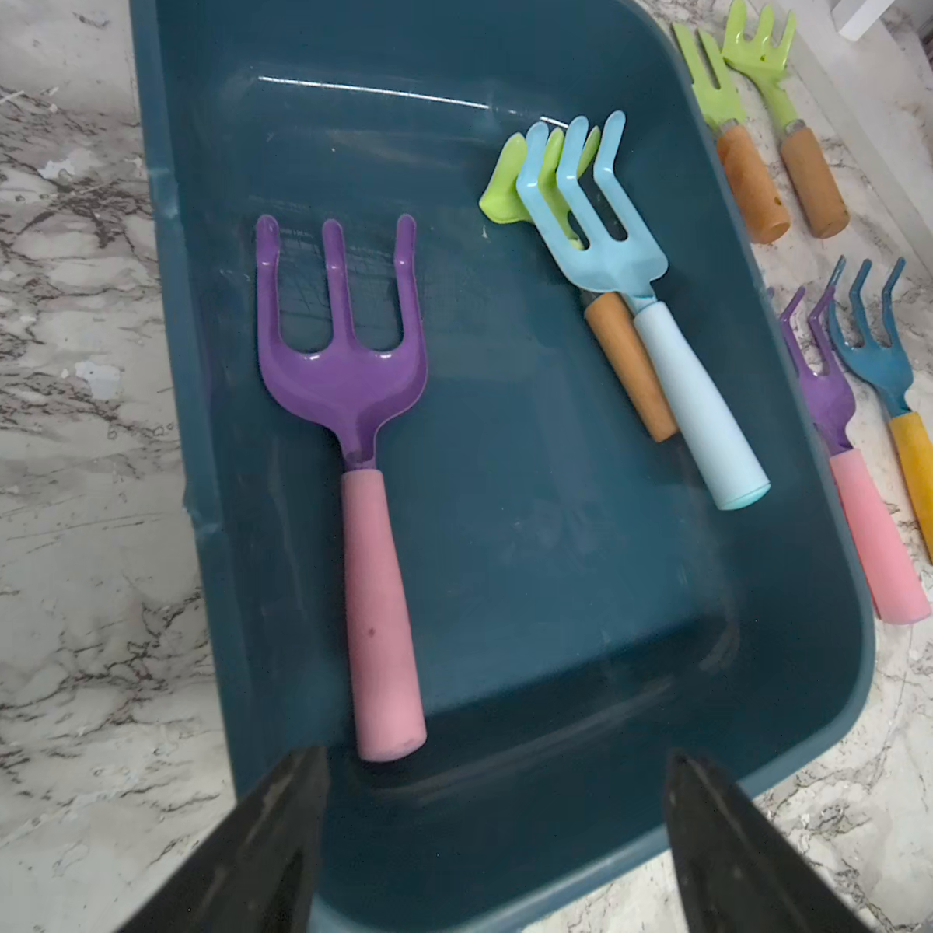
To come in line with the gripper, the light blue handle has to travel across the image to the left.
The light blue handle seen at <726, 461> is offset from the light blue hand rake seen at <622, 267>, in the camera's directions, by 41 mm right, 98 mm down and 32 mm back.
